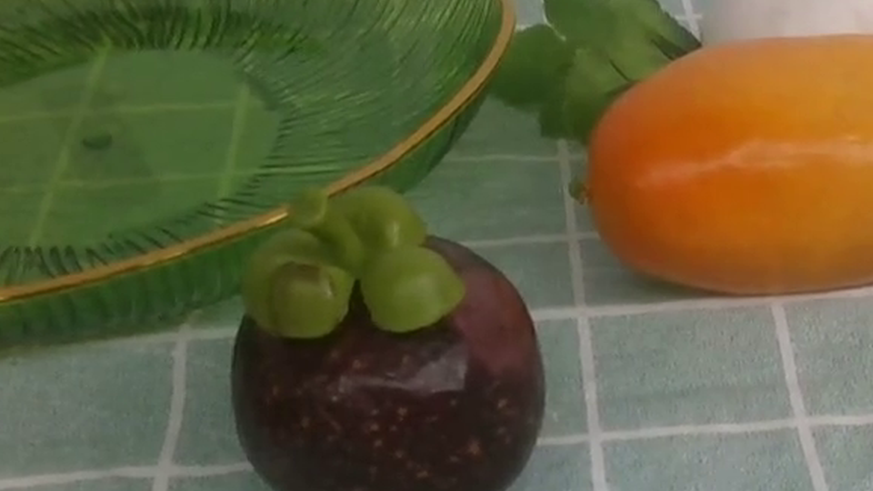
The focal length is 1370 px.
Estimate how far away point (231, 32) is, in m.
0.449
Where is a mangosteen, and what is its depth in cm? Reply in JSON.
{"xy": [390, 389], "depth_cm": 26.1}
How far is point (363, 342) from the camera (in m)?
0.261
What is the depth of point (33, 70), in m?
0.435
